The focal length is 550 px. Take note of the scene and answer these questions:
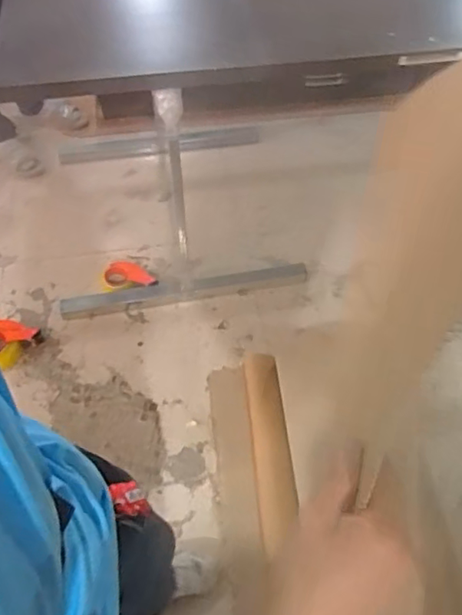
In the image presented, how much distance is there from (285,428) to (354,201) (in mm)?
872

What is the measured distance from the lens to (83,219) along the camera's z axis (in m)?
2.015

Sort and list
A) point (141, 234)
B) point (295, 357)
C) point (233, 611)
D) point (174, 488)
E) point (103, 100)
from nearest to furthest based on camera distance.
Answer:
point (233, 611), point (174, 488), point (295, 357), point (141, 234), point (103, 100)

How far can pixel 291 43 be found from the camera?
1328 mm

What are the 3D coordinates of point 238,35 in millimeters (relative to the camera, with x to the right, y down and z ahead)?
(18, -721, 1400)

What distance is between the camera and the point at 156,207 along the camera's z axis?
77.66 inches

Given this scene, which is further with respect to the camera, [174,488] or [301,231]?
[301,231]

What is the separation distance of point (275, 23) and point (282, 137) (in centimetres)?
84.9

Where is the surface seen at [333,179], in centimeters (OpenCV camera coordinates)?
(38.7, -48.7, 203.6)

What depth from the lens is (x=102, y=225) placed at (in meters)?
1.975

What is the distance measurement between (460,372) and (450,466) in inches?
11.41

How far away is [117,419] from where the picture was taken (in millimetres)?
1583

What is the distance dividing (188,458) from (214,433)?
9.7 centimetres

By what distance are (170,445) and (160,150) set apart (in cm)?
116.7

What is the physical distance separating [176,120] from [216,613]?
1117mm

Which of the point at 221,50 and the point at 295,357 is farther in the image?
the point at 295,357

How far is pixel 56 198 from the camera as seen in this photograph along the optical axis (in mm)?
2088

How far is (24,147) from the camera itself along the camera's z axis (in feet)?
6.908

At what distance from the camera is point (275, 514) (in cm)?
143.3

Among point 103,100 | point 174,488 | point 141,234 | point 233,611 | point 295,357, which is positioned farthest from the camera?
point 103,100

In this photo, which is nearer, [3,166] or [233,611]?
[233,611]

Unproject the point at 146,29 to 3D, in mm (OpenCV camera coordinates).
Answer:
(-243, -800, 1526)

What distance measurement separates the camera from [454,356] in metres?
1.651
